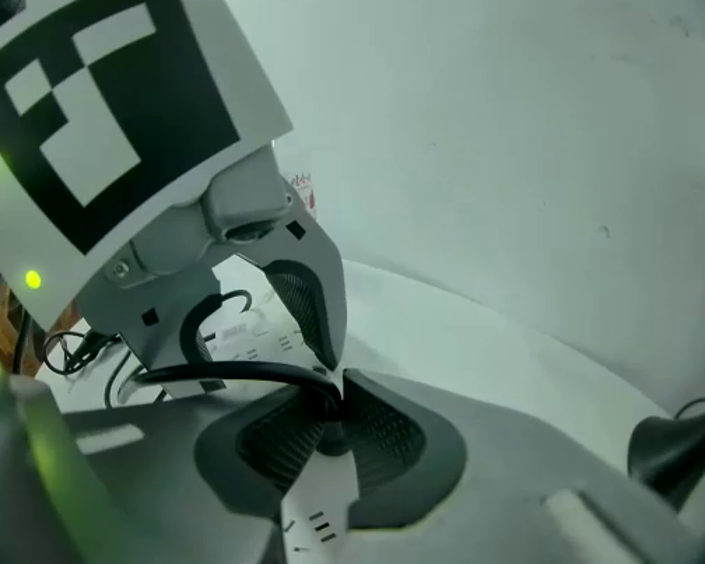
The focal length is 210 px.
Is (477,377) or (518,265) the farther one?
(518,265)

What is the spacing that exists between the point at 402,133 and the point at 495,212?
0.455ft

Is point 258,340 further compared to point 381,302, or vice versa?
point 381,302

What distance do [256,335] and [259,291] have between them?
11.7cm

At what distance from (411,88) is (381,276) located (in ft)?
0.80

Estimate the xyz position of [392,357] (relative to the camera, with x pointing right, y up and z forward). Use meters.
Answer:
(0.036, -0.069, 0.188)

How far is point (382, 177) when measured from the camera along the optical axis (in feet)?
0.86

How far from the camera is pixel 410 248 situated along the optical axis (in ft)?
0.92

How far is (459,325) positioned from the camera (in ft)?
0.71

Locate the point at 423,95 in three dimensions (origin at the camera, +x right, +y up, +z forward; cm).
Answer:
(7.9, 19.8, 17.5)

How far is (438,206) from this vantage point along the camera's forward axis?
0.747 ft

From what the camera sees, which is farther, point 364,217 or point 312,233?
point 364,217

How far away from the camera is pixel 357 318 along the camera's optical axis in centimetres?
23.5

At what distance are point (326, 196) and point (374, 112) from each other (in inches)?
6.71

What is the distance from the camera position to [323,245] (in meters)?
0.12

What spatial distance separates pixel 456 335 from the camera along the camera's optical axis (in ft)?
0.67

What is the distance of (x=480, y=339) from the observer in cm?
19.7

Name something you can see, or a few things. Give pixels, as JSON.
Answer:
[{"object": "strip", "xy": [326, 525]}, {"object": "black plug", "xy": [325, 406]}]
